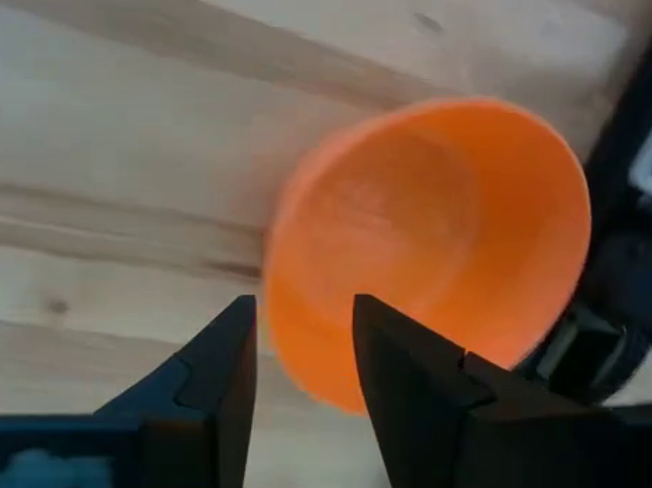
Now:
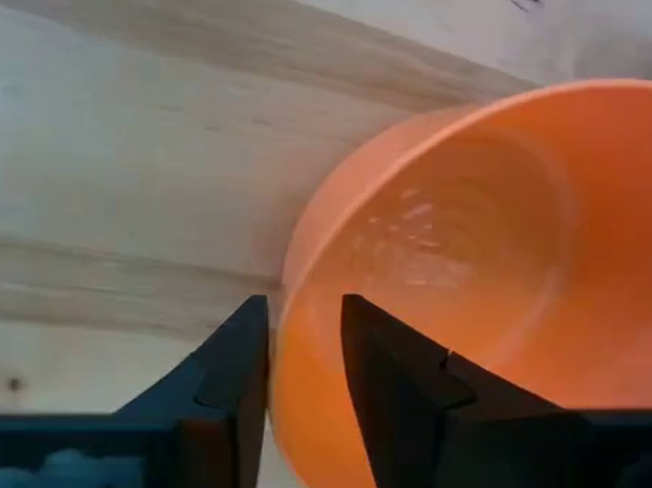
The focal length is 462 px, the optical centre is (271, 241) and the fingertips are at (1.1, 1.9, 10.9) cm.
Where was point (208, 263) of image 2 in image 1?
[211, 215]
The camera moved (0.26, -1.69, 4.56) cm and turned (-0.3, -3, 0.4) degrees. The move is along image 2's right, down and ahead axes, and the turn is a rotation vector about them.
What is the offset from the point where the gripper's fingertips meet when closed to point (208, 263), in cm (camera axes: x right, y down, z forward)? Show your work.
Match in image 1: (211, 215)
Lens distortion: small
With the camera's turn undone = (211, 215) rotated by (0.3, 3, -0.4) degrees = (235, 213)
Shift in y = 213 - 263 = -50 px
Pixels from centre = 213 - 241 = -28 px
Depth = (focal length * move down - pixels from centre * move ahead) / shift = (462 * (-1.69) - (-28) * 4.56) / (-50) = (-780.78 - (-127.68)) / (-50) = -653.1 / (-50) = 13.1 cm
Right of the camera = (x - centre x) * depth / focal length = (208 - 271) * 13.1 / 462 = -1.8 cm
Down from the camera = (y - centre y) * depth / focal length = (263 - 241) * 13.1 / 462 = 0.6 cm
Offset = (right, down, depth) - fingertips = (-1.8, 0.6, 13.1) - (1.1, 1.9, 10.9) = (-2.9, -1.3, 2.2) cm
If I closed now, would that point be between the fingertips? no
